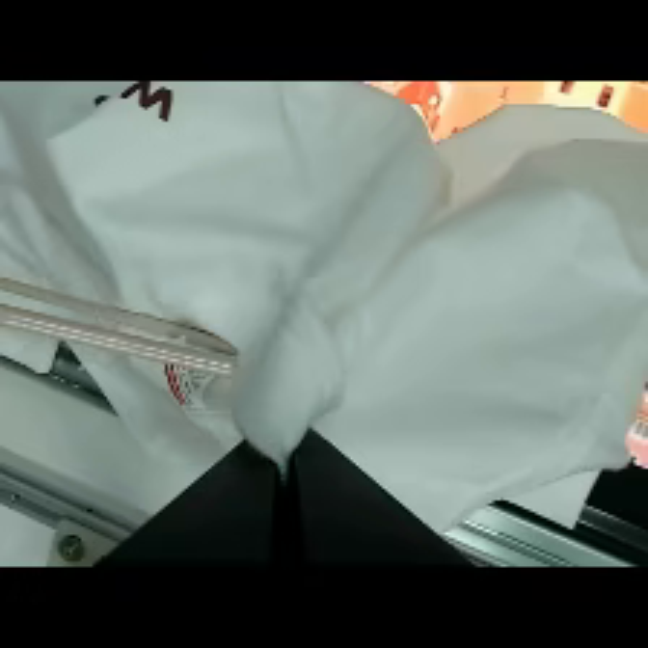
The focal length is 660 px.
[INFO] deeper object, pixel x=24, y=394 vs pixel x=611, y=536: Pixel x=24, y=394
[INFO] pixel x=24, y=536/pixel x=525, y=530 farther from lens: Pixel x=24, y=536
[INFO] far object pixel x=73, y=484 vs pixel x=553, y=501: Pixel x=73, y=484
